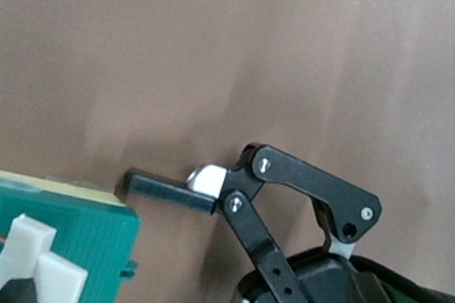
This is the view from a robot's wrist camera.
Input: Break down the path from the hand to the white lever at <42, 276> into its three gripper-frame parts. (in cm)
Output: 4.2 to the left, 0.9 up, 1.5 back
